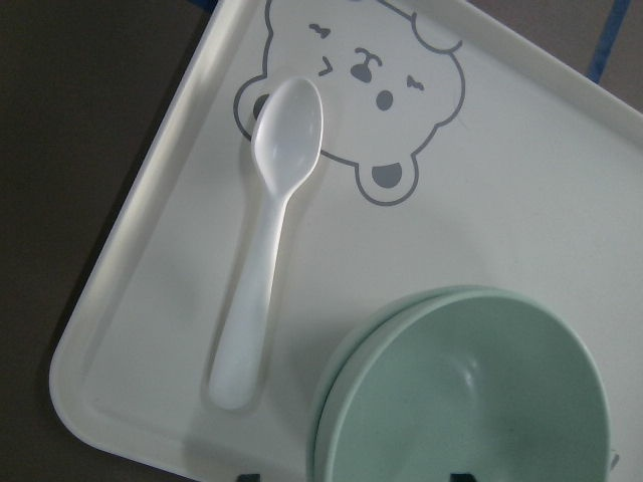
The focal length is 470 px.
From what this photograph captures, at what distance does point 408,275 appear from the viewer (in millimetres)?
249

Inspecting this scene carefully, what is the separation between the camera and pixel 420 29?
0.806ft

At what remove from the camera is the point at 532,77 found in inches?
10.25

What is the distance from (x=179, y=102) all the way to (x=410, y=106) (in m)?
0.117

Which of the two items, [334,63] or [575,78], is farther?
[575,78]

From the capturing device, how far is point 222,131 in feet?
0.742

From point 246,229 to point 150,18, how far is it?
108 mm

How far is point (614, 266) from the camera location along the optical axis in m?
0.278

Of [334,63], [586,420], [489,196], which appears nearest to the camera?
[586,420]

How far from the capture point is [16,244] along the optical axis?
0.210 m

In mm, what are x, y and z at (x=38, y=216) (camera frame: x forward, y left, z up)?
(211, 128, 12)

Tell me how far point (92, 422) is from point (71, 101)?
0.485 ft

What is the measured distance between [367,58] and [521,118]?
9.4cm

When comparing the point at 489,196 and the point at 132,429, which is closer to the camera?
the point at 132,429

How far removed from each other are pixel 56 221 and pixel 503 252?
8.99 inches

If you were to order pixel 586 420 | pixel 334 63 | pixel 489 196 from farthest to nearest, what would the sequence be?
1. pixel 489 196
2. pixel 334 63
3. pixel 586 420

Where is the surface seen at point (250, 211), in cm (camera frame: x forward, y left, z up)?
(23.0, 3.5, 1.6)

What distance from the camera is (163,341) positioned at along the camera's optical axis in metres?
0.223

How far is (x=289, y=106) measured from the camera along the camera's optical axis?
22.4cm

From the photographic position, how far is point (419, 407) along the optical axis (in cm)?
23.1

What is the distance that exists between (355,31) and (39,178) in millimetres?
167

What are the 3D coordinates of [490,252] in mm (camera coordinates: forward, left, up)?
(260, -94, -5)

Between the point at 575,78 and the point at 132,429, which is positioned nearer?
the point at 132,429
